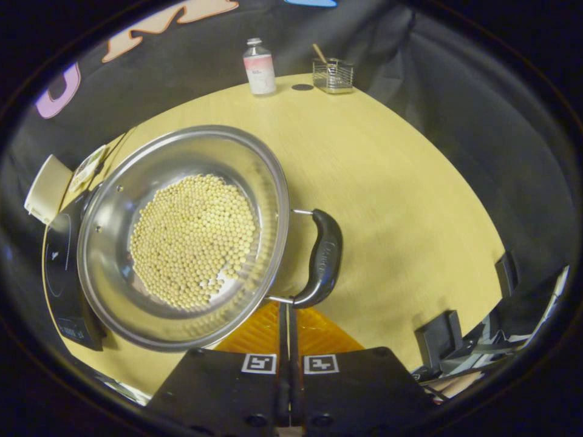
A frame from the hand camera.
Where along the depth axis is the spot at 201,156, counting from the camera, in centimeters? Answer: Maybe 23.1 centimeters.
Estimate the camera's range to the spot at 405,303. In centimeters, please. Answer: It's 16.9 centimeters away.
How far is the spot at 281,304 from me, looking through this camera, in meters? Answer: Roughly 0.122 meters.
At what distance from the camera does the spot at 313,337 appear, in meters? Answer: Depth: 0.086 meters.
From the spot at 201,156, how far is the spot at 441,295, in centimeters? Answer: Looks like 37.0 centimeters.
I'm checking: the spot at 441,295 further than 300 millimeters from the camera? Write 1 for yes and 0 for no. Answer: 0
